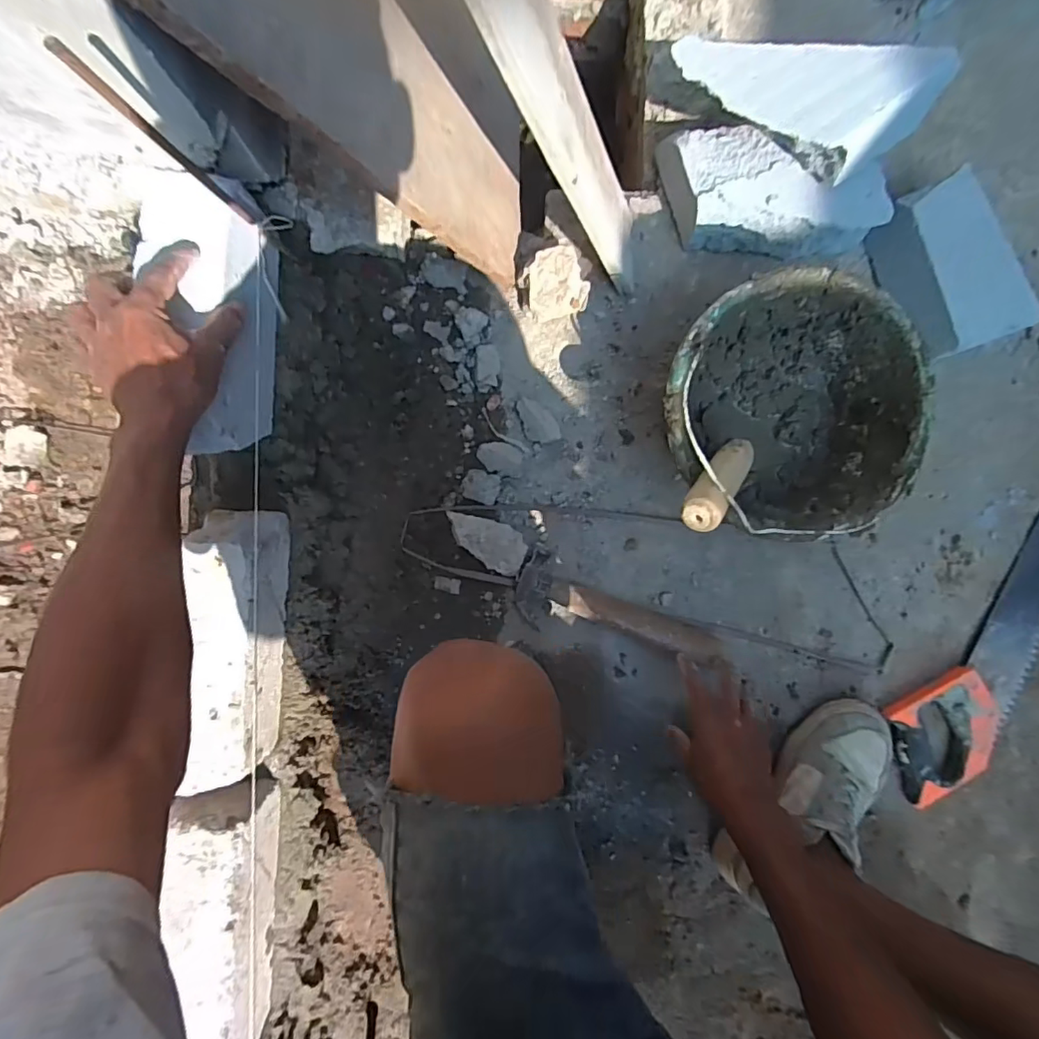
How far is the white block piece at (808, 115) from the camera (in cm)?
54.0
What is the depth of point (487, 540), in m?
0.645
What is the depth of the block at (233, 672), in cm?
53.1
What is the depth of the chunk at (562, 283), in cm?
64.1
